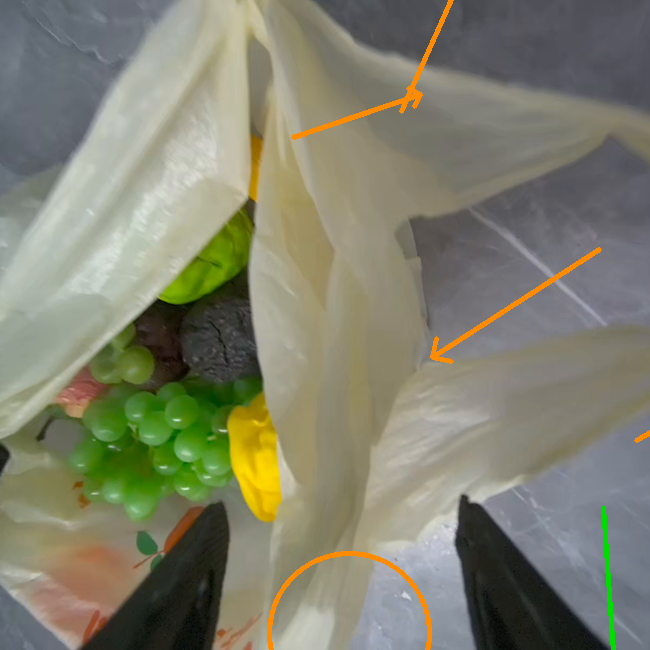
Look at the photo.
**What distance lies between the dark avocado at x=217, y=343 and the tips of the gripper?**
126 millimeters

